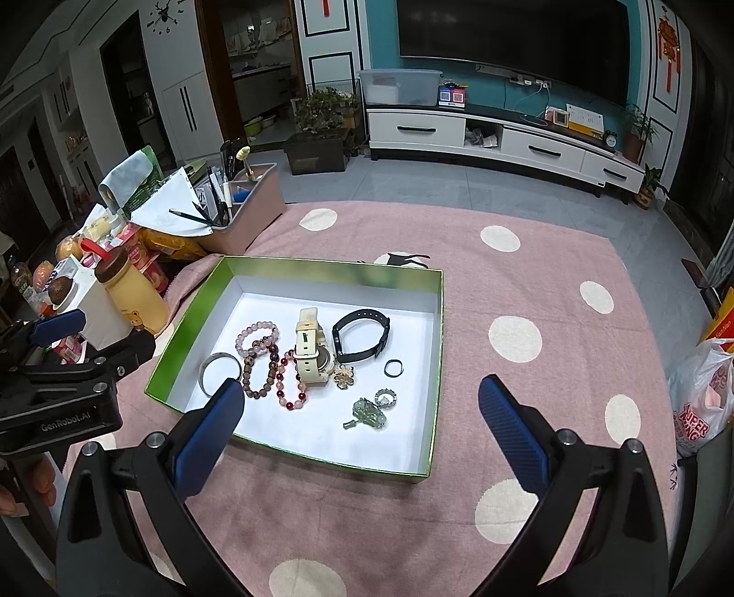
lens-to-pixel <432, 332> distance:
324 mm
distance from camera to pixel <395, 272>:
307 mm
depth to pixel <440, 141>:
1528 mm
